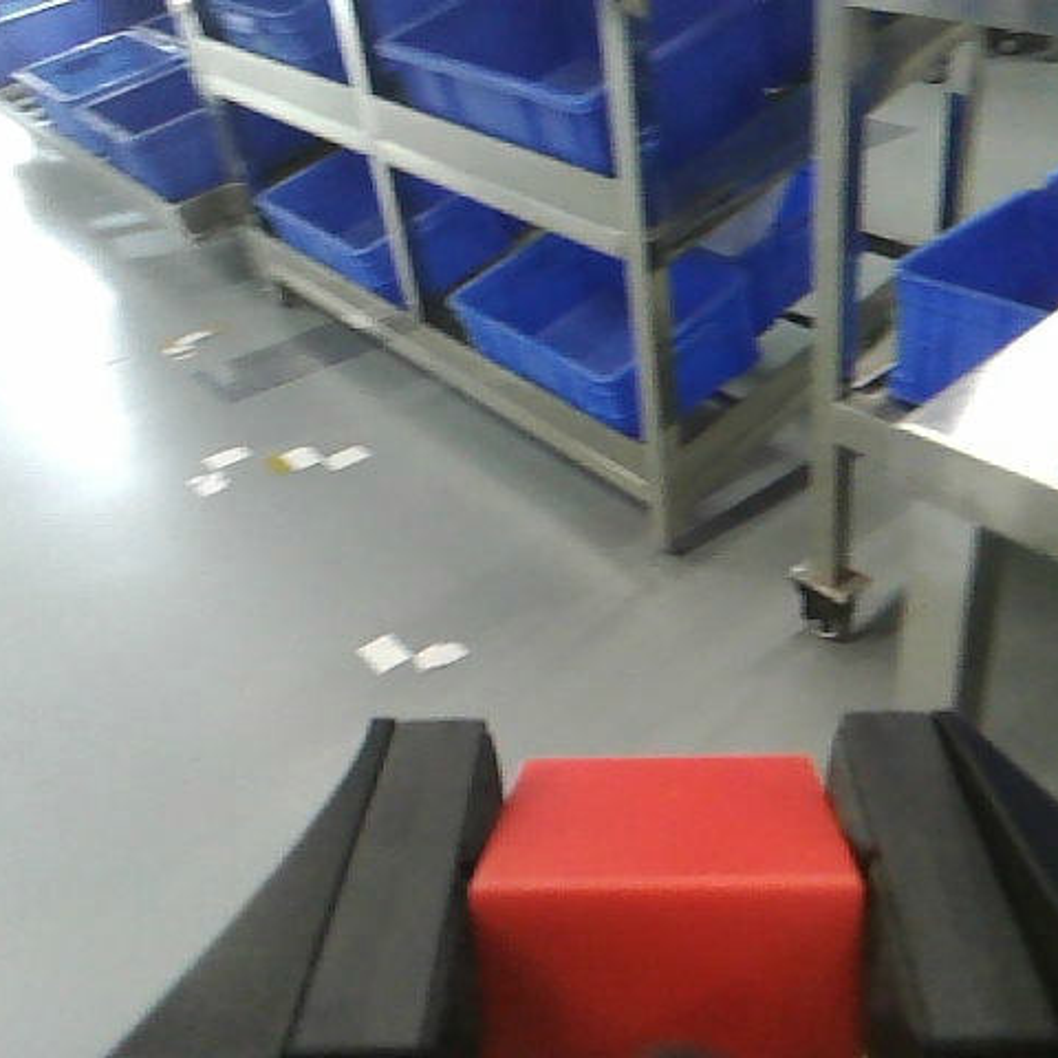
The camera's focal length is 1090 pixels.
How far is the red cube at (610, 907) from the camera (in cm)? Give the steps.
Physical span ≈ 3.3 cm
Endpoints: (472, 907), (862, 907)
Apparent span = 862 - 472 = 390 px
Distance from the camera = focal length * physical span / apparent span = 1090 * 3.3 / 390 = 9.2 cm
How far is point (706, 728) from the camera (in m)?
1.404
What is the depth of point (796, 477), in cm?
183.4
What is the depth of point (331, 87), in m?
1.818
